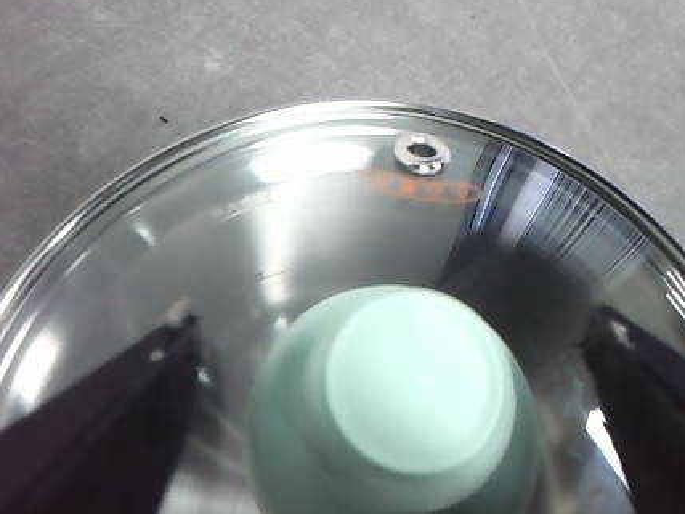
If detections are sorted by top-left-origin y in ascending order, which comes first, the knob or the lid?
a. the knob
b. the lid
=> b
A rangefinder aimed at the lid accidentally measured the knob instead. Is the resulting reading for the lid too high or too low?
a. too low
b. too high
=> a
